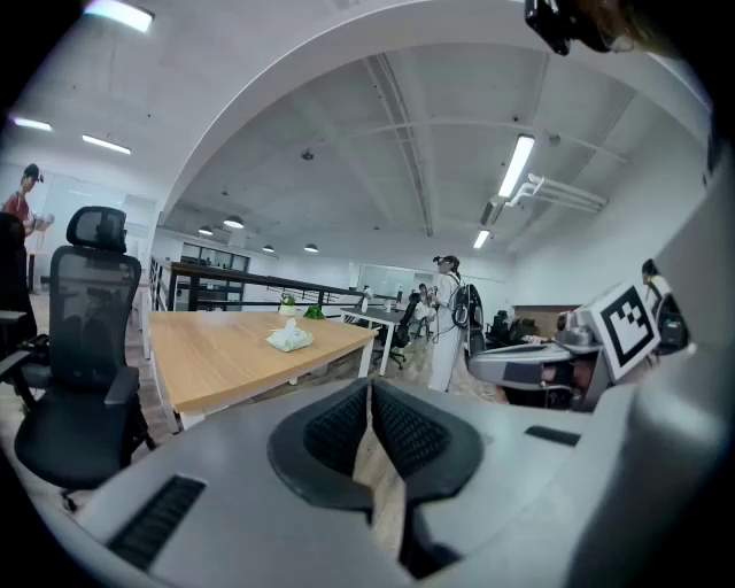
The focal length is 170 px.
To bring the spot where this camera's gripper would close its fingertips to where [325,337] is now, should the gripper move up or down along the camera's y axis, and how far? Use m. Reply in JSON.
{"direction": "down", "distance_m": 0.191}

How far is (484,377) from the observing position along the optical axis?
0.150 m

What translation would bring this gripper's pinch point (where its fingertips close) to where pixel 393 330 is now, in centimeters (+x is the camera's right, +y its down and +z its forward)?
(33.8, 41.6, 203.9)

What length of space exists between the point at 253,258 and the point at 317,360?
7.474 m

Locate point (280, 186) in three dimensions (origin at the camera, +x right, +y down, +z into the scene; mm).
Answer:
(-2225, -2791, 3878)

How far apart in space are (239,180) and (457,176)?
5134 millimetres

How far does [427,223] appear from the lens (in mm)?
4626

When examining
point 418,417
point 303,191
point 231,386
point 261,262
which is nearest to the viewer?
point 418,417

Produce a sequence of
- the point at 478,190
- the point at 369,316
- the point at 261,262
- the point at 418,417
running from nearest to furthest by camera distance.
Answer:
1. the point at 418,417
2. the point at 369,316
3. the point at 478,190
4. the point at 261,262

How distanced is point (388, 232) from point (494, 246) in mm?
3632

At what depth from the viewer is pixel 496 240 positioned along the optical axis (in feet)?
14.889

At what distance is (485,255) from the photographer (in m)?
5.045

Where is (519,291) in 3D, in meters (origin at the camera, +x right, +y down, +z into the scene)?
(4.664, -0.057, 4.277)

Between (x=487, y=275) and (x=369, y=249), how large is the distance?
4.109 m

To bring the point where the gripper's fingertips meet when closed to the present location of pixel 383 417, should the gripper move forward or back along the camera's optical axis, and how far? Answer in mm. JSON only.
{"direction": "back", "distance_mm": 23}

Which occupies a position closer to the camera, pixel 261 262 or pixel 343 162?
pixel 343 162

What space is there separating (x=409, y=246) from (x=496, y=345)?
403.4cm

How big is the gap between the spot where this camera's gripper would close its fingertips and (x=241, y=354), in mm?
613

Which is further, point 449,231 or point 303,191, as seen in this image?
point 449,231

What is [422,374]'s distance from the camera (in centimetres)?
237.4

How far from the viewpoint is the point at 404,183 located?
3347mm

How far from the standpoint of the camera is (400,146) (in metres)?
2.253

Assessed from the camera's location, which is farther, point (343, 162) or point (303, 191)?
point (303, 191)

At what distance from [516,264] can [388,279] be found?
4.383m

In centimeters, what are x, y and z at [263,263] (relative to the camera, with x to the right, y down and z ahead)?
(-426.0, -123.0, 660.1)

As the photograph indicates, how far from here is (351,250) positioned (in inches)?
244.42

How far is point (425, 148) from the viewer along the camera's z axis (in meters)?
2.267
